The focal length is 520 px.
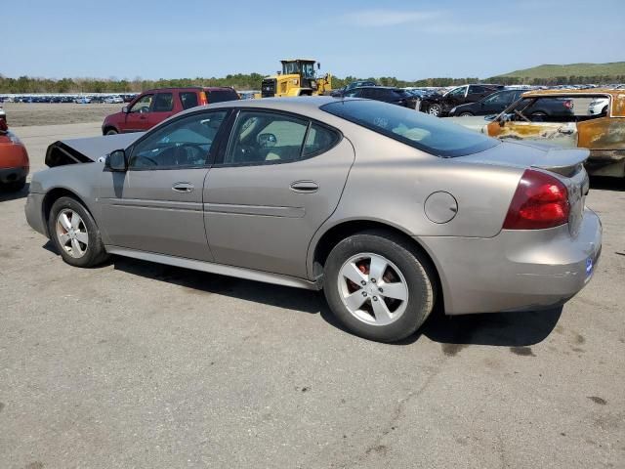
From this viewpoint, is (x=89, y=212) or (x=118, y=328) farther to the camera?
(x=89, y=212)

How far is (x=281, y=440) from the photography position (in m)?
2.46

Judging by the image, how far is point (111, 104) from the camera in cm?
5475

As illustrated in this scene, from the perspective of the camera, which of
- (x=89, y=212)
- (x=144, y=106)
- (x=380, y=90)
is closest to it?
(x=89, y=212)

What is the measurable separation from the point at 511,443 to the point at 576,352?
1095mm

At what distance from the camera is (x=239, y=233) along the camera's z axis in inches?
145

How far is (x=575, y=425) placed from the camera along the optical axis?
98.7 inches

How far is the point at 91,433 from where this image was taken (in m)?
2.54

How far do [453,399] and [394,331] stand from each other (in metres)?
0.61

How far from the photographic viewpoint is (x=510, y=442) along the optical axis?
7.89 ft

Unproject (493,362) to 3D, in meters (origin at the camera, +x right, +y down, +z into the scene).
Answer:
(1.08, 0.77, 3.10)

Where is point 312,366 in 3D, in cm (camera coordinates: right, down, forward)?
(0, 79, 310)

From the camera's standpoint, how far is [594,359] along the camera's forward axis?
122 inches

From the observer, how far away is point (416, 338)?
342 cm

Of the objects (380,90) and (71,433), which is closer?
(71,433)

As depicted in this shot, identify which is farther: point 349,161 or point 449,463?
point 349,161

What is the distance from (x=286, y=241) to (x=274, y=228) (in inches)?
4.8

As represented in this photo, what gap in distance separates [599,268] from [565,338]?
5.15ft

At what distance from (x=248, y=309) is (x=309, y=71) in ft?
95.3

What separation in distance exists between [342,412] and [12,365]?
205 centimetres

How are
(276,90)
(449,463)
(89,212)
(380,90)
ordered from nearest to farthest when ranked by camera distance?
1. (449,463)
2. (89,212)
3. (380,90)
4. (276,90)

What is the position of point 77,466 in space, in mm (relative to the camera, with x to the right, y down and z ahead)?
(-1047, 1034, 2322)

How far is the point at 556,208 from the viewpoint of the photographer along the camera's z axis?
2.83 m
